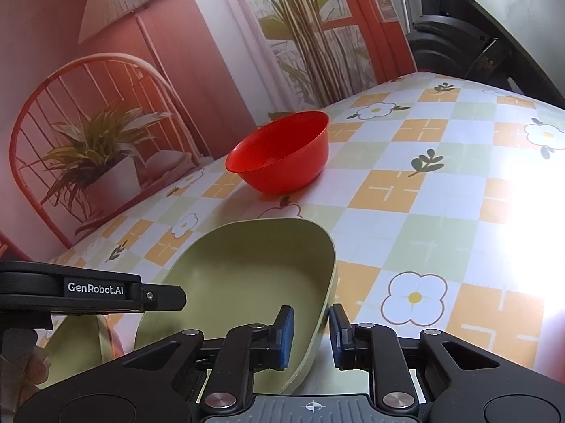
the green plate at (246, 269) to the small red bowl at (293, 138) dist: 19.5 centimeters
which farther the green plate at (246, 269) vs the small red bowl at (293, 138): the small red bowl
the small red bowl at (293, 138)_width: 9.1 centimeters
